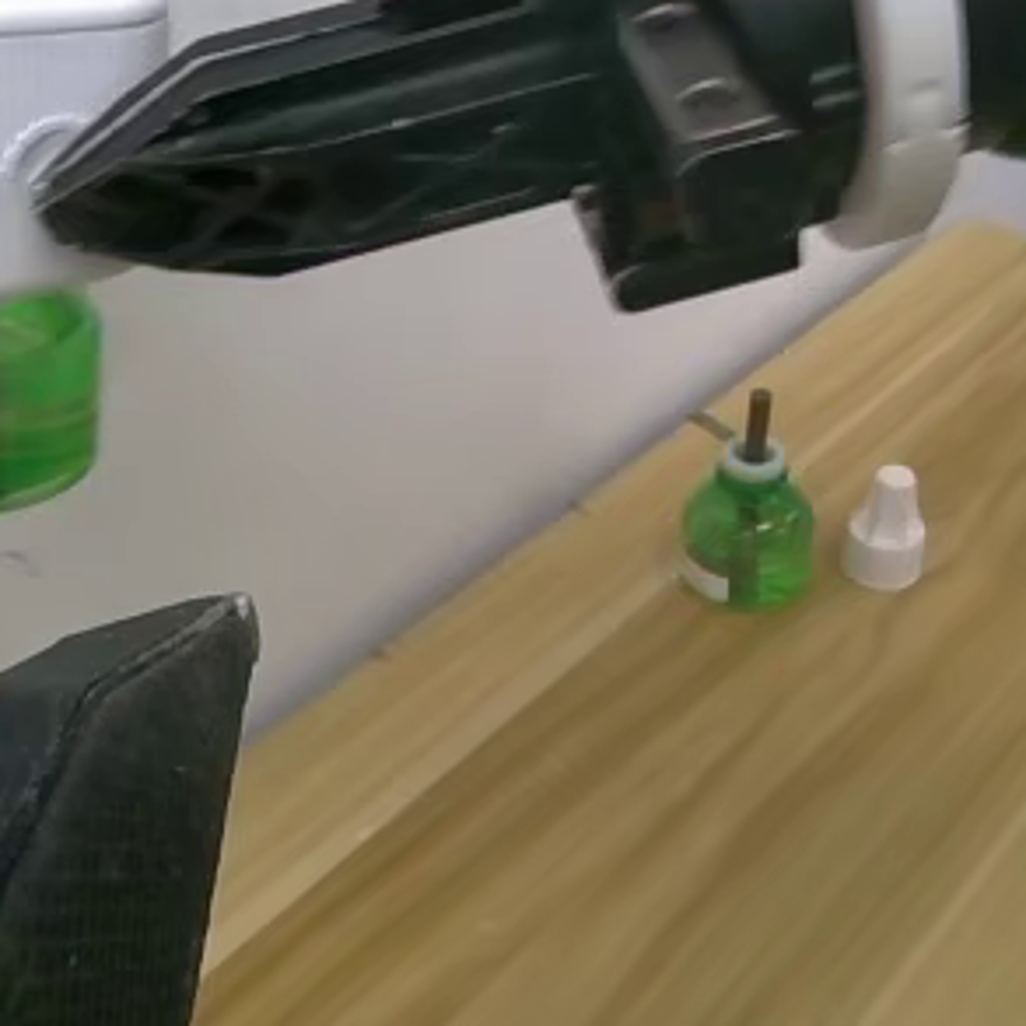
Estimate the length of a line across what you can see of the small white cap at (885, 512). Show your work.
Actual size ≈ 4.3 cm
Endpoints: (885, 467), (885, 590)
Size in pixels = 590 − 467 = 123 px
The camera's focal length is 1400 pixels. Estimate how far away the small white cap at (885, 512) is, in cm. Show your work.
Distance = focal length × actual size / size in pixels = 1400 × 4.3 / 123 = 48.9 cm
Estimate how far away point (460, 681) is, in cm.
46.4
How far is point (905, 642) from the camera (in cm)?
46.8
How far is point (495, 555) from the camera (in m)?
0.51
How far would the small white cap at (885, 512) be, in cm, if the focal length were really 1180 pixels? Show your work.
Distance = focal length × actual size / size in pixels = 1180 × 4.3 / 123 = 41.3 cm
